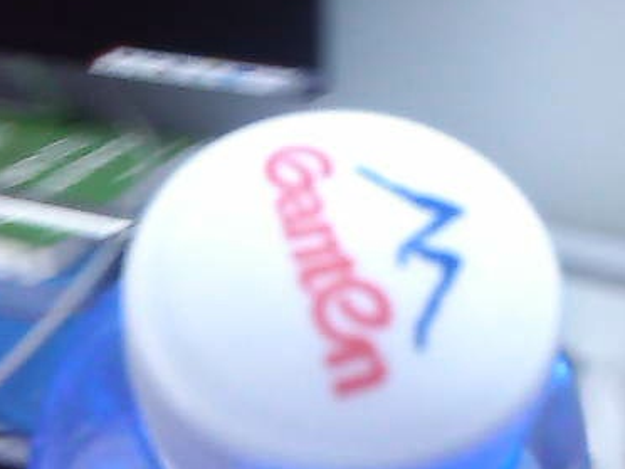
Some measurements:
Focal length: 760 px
From the camera's viewpoint, is the surface at column 130, row 232 closer in than the surface at column 89, row 106? yep
For this image, is the surface at column 52, row 2 less than 0.26 m away from the camera? nope
Tell me if the surface at column 340, row 93 is farther away than the surface at column 5, row 258. yep
What is the distance between the camera and the surface at column 94, row 163? (in metres) Leave out the unit. 0.547
Quick one: depth of the surface at column 9, row 17? (in metres) Leave out the unit. 0.484
